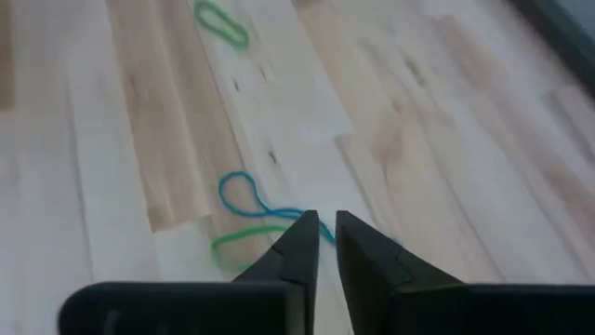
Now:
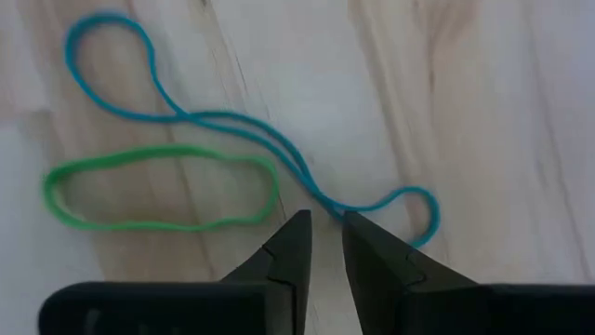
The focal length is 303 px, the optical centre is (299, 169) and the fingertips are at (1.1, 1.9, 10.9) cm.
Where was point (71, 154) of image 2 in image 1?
[219, 234]
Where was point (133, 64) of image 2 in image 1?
[246, 191]
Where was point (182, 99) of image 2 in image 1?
[269, 204]
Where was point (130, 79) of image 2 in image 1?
[245, 198]
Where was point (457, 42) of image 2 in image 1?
[397, 166]
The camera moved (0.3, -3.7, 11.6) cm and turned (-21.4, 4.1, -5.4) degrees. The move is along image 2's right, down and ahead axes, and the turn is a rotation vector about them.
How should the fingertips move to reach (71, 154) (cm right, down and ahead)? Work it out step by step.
In image 1: (219, 234)
Lens distortion: small
Without the rotation = (219, 234) rotated by (21.4, -4.1, 5.4) degrees = (195, 111)
Disparity in x = 195 - 71 = 124 px
Pixels from centre = 195 - 299 = -104 px
Depth = (focal length * move right - pixels from centre * move ahead) / disparity = (303 * 0.3 - (-104) * 11.6) / 124 = (90.9 - (-1206.4)) / 124 = 1297.3 / 124 = 10.5 cm
Right of the camera = (x - centre x) * depth / focal length = (71 - 299) * 10.5 / 303 = -7.9 cm
Down from the camera = (y - centre y) * depth / focal length = (154 - 169) * 10.5 / 303 = -0.5 cm
Offset = (right, down, depth) - fingertips = (-7.9, -0.5, 10.5) - (1.1, 1.9, 10.9) = (-9.0, -2.4, -0.4) cm
Between the fingers? no
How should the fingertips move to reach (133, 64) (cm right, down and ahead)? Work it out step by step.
In image 1: (246, 191)
Lens distortion: small
Without the rotation = (246, 191) rotated by (21.4, -4.1, 5.4) degrees = (224, 68)
Disparity in x = 224 - 133 = 91 px
Pixels from centre = 224 - 299 = -75 px
Depth = (focal length * move right - pixels from centre * move ahead) / disparity = (303 * 0.3 - (-75) * 11.6) / 91 = (90.9 - (-870)) / 91 = 960.9 / 91 = 10.6 cm
Right of the camera = (x - centre x) * depth / focal length = (133 - 299) * 10.6 / 303 = -5.8 cm
Down from the camera = (y - centre y) * depth / focal length = (64 - 169) * 10.6 / 303 = -3.7 cm
Offset = (right, down, depth) - fingertips = (-5.8, -3.7, 10.6) - (1.1, 1.9, 10.9) = (-6.9, -5.6, -0.3) cm
Between the fingers? no
